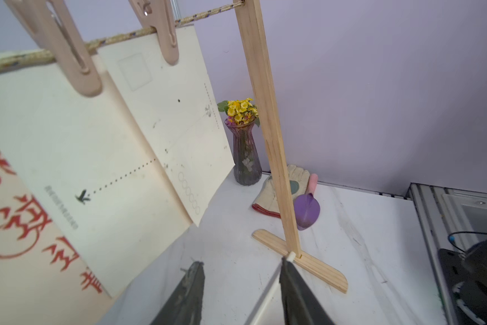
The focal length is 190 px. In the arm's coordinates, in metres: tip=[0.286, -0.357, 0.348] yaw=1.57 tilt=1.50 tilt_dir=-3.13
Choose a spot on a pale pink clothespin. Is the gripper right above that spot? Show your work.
Pale pink clothespin: at (48, 23)
Where the gripper would land: below the picture
Offset right in the picture ≈ -0.073 m
Offset up in the picture ≈ 0.048 m
Picture right, in the arm's axes = (cos(yaw), sin(yaw)) = (cos(1.57), sin(1.57)) = (0.001, 1.000)
Picture up, in the arm's axes = (-sin(yaw), cos(yaw)) = (-1.000, 0.001)
Move = offset right × picture right + offset up × picture up = -0.073 × (0.001, 1.000) + 0.048 × (-1.000, 0.001) = (-0.048, -0.073) m
Target = tip + move = (0.286, -0.357) + (-0.048, -0.073) = (0.238, -0.430) m
Distance to move = √((-0.048)² + (-0.073)²) = 0.087 m
Lined up (within 0.02 m)? 0.087 ≥ 0.02, so no
